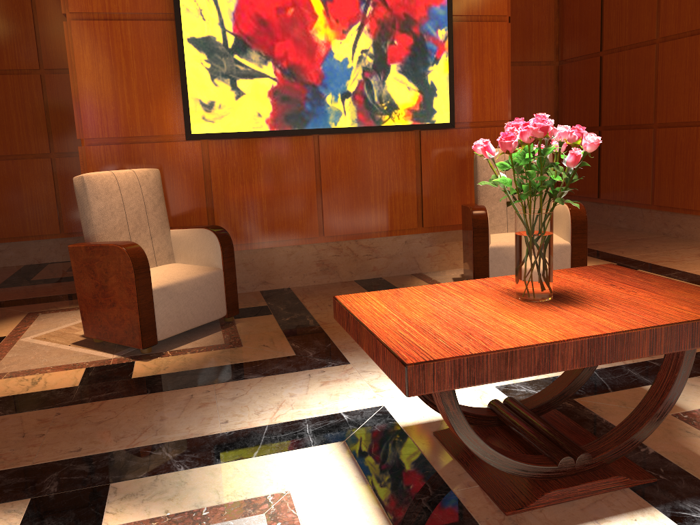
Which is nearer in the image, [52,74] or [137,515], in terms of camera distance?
[137,515]

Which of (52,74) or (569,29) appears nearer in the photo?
(52,74)

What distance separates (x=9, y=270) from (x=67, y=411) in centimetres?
389

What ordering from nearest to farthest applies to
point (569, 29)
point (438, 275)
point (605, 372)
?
point (605, 372), point (438, 275), point (569, 29)

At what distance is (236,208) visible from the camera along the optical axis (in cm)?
434

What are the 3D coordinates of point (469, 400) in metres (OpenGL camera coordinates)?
(0.49, -0.66, -2.49)

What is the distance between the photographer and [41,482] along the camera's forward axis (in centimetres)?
202

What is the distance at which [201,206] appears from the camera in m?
4.28

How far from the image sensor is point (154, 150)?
414 cm

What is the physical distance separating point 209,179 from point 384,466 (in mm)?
2786

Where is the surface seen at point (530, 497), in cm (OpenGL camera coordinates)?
(52, -76, -176)

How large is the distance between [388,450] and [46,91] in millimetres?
5326

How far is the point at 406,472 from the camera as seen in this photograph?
1975 millimetres

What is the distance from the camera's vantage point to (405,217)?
470cm

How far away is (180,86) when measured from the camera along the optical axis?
413 centimetres

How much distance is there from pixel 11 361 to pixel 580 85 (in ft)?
20.6

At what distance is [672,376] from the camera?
190 centimetres

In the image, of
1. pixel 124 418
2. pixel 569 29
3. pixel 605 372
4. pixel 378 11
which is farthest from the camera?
pixel 569 29

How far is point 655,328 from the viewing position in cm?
165

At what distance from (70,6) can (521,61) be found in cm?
507

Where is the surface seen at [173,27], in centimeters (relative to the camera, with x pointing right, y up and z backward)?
(-119, 141, -406)

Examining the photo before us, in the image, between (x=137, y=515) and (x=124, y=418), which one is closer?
(x=137, y=515)

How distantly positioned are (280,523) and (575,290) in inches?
47.3
